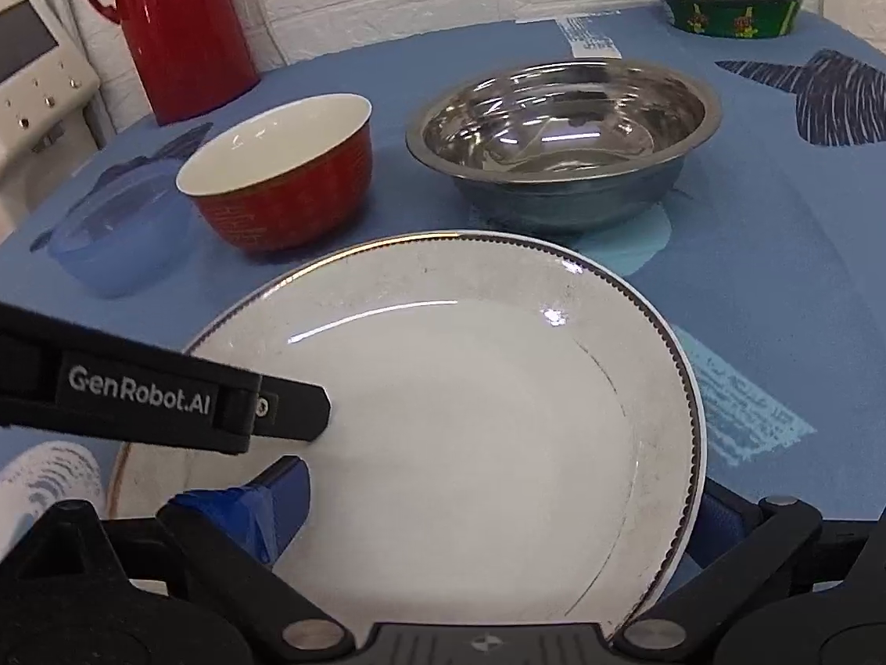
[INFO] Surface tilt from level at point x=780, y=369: 0°
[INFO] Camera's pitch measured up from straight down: 49°
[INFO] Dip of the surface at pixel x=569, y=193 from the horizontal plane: 65°
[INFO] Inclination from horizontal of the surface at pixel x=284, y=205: 76°
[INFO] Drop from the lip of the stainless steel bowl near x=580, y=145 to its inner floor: 0.033 m
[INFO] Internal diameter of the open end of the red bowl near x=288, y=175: 0.098 m
